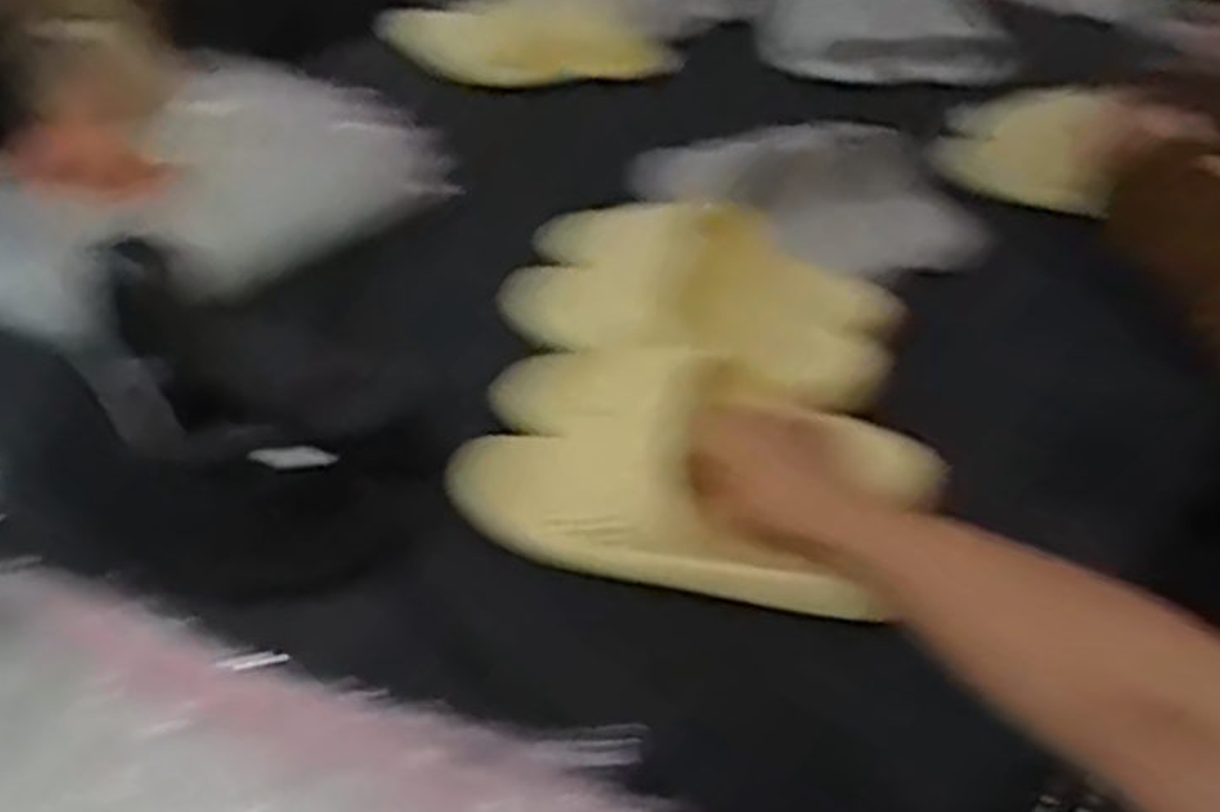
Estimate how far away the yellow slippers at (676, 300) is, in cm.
83.5
